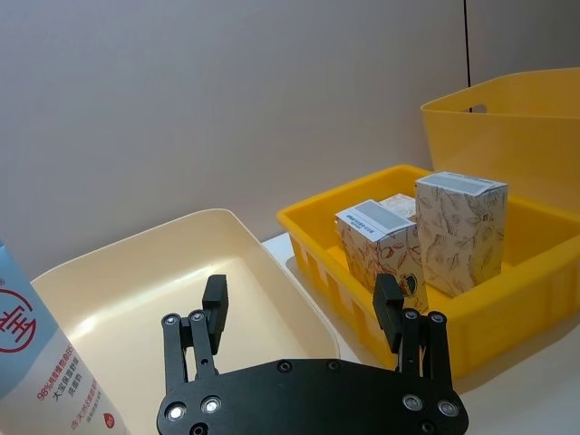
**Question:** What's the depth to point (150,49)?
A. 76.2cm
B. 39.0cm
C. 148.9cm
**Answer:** B.

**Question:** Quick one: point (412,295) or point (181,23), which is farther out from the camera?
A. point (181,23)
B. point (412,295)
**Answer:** A.

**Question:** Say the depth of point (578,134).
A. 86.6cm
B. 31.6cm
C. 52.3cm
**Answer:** B.

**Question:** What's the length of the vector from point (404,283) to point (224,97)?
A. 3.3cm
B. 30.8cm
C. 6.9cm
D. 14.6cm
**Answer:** B.

